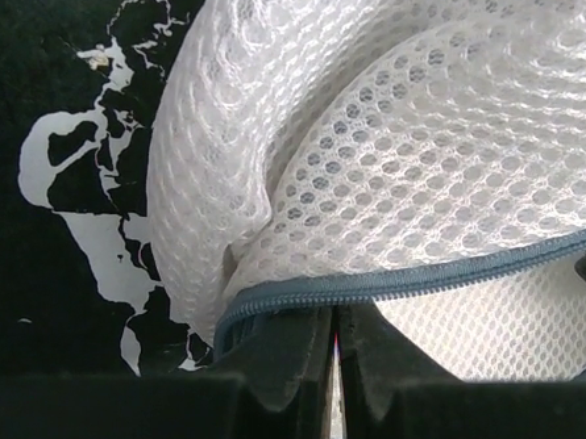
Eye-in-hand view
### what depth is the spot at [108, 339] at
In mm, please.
138mm

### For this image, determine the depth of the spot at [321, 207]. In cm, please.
10.1cm

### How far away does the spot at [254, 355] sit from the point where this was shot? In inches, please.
3.5in

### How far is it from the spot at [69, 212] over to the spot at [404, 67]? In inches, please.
2.9in

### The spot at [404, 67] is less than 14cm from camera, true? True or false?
true

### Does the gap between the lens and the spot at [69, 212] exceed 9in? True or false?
false

